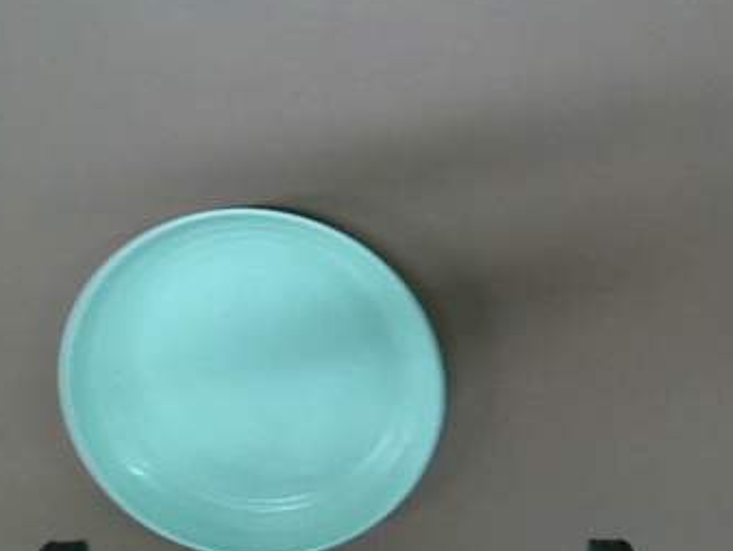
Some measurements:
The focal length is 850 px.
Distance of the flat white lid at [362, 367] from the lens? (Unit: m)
not in view

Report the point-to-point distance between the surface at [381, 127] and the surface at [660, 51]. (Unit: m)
0.144

